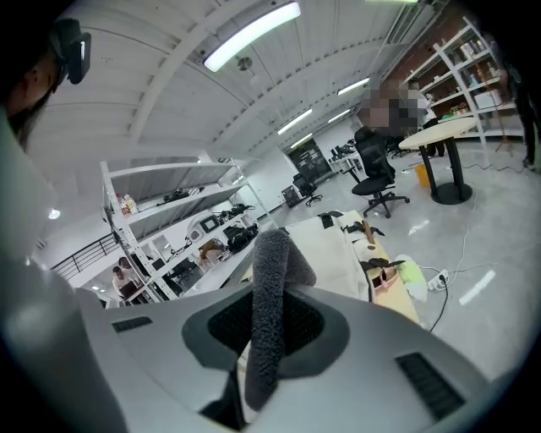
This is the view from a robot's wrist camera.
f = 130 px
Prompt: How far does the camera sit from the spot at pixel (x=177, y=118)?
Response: I'd estimate 1465 mm.

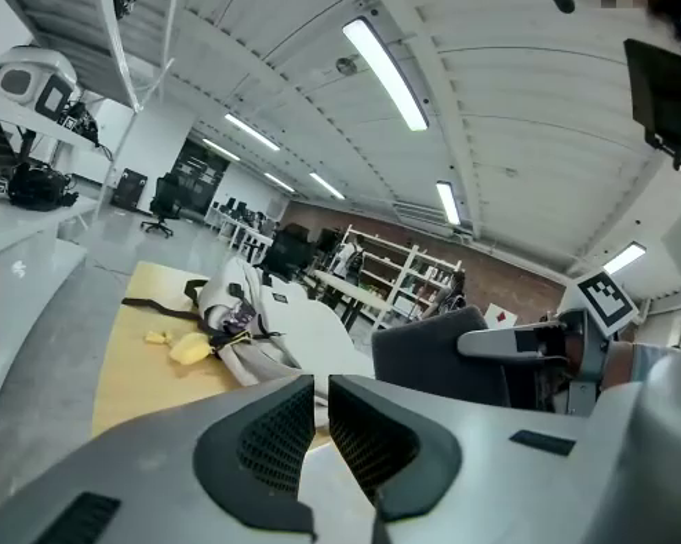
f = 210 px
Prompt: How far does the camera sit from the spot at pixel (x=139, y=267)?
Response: I'd estimate 431 mm.

